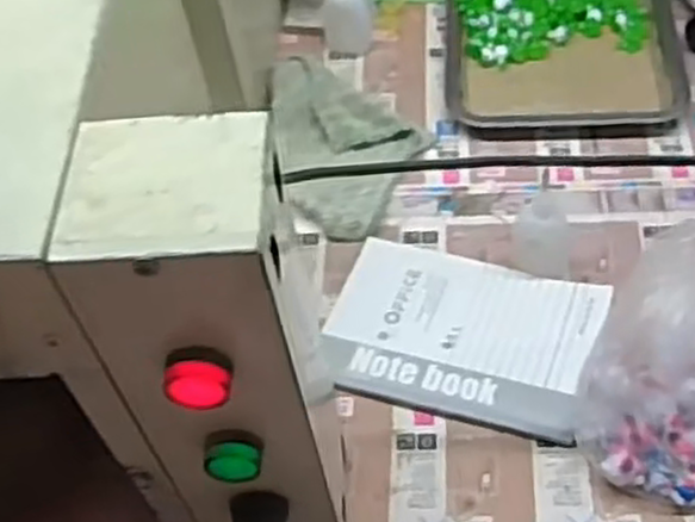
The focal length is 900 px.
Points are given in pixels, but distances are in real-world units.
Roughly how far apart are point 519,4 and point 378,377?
42.6cm

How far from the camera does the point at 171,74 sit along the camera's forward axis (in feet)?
1.931

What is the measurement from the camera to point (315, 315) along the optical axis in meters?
0.672

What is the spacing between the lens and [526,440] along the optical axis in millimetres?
588

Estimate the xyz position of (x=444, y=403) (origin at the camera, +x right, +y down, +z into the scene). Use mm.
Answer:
(67, 98, 612)

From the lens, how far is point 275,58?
0.873m

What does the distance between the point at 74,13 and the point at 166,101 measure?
12.8cm

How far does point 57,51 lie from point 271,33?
18.05 inches

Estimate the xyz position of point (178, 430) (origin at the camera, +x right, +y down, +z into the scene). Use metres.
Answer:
(-0.081, 0.083, 0.441)

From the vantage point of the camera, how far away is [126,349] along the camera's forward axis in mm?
396

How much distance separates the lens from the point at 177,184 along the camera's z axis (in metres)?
0.375

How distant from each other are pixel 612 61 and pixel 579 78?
39mm

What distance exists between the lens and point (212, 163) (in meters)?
0.380

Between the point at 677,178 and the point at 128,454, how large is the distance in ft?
1.620

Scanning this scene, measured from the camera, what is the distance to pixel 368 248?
0.707 metres

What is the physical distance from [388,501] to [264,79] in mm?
406

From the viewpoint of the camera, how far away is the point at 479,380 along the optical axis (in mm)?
617

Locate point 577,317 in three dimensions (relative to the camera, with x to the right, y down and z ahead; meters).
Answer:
(0.168, 0.041, 0.647)
